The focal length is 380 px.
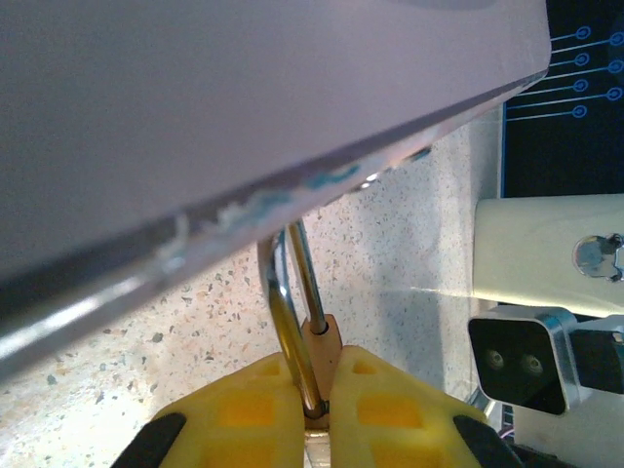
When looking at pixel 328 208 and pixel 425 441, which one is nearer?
pixel 425 441

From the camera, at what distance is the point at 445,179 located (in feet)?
1.14

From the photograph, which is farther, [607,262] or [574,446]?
[607,262]

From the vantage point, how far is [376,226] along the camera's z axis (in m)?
0.24

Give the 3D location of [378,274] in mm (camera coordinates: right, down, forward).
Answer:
(44, 27, 249)

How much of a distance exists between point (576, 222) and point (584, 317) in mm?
102

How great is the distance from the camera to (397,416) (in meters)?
0.07

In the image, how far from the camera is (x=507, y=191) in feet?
2.01

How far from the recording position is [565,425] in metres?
0.17

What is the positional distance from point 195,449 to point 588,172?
65.6 centimetres

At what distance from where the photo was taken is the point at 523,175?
59.5 cm

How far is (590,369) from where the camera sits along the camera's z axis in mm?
154

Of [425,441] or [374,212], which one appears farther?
[374,212]

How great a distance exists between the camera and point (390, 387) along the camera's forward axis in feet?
0.23

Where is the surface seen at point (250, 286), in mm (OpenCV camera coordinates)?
(-25, 22, 157)

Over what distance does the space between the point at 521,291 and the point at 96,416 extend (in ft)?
1.38

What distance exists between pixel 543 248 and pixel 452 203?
11.7 cm
